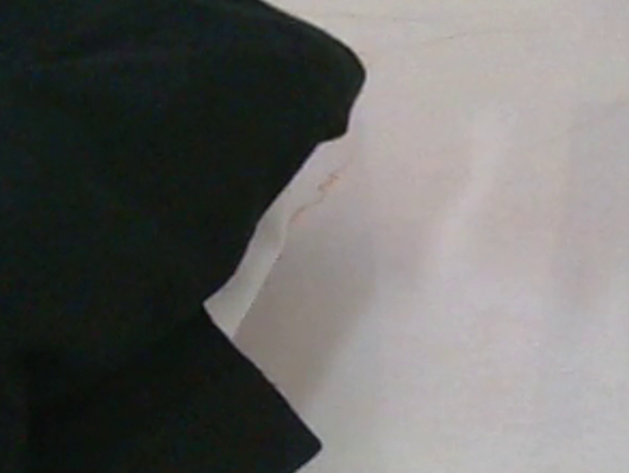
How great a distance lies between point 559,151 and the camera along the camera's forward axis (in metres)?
0.259

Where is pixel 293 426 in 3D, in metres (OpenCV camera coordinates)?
(-0.003, 0.030, 0.133)

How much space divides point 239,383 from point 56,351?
31 mm

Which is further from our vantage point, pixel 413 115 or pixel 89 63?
pixel 413 115

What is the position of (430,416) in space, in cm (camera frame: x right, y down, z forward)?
(2.7, 4.1, 19.1)

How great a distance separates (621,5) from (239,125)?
225mm

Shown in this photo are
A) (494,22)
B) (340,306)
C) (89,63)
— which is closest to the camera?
(89,63)

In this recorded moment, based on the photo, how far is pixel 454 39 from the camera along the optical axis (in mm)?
314

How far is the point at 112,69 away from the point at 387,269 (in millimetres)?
107

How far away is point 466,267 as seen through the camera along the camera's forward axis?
22.6 cm

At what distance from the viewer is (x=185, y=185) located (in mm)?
138

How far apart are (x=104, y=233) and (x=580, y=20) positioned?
9.67 inches

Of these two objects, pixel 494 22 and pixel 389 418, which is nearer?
pixel 389 418

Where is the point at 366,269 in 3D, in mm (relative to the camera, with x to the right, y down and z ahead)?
(14, 9, 230)

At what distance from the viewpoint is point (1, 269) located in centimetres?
11.3

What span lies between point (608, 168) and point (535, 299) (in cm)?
5.9

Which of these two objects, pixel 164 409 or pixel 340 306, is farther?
pixel 340 306

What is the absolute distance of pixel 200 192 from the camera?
0.457 ft

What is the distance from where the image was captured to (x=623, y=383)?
19.3 centimetres

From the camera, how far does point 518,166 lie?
0.256 meters

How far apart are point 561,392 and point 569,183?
0.254 ft

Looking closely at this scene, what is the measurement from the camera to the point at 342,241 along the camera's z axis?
23.9 cm

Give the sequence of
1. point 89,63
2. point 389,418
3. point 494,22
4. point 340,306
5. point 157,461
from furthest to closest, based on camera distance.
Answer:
point 494,22 → point 340,306 → point 389,418 → point 89,63 → point 157,461
